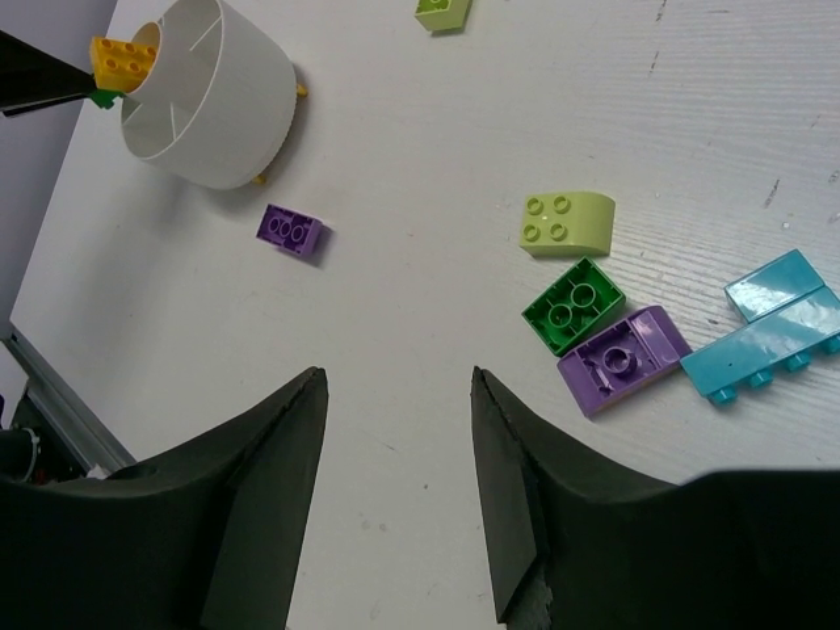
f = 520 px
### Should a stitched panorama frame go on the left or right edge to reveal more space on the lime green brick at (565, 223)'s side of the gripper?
right

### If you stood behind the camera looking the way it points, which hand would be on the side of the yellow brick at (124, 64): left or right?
left

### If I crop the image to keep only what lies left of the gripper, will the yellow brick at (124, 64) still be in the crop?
yes

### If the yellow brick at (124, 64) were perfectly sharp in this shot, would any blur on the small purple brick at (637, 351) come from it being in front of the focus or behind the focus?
in front of the focus

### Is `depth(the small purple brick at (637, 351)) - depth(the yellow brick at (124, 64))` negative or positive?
negative

